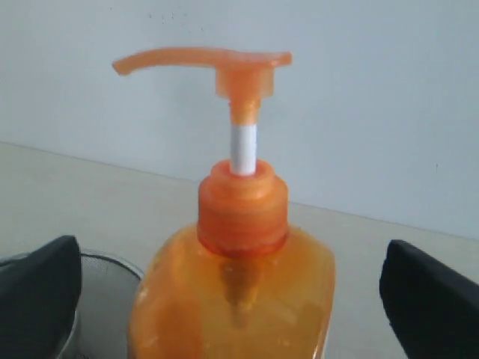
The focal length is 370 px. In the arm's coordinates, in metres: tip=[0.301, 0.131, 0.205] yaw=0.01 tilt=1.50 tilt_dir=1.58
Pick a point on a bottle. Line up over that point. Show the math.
Bottle: pixel (243, 217)
Going straight down, the gripper lands at: (239, 324)
Gap right in the image ≈ 0.003 m
Gap up in the image ≈ 0.015 m
Image right, in the arm's axes = (cos(yaw), sin(yaw)) = (cos(0.01), sin(0.01)) = (1.000, 0.010)
Image up, in the arm's axes = (-sin(yaw), cos(yaw)) = (-0.010, 1.000)
Move = gap right * image right + gap up * image up = 0.003 * (1.000, 0.010) + 0.015 * (-0.010, 1.000) = (0.003, 0.015) m
Target = tip + move = (0.301, 0.131) + (0.003, 0.015) = (0.304, 0.146) m
Length of the move = sqrt(0.003^2 + 0.015^2) = 0.015 m
Lined up to begin with (within 0.02 m)? 0.015 < 0.02, so yes
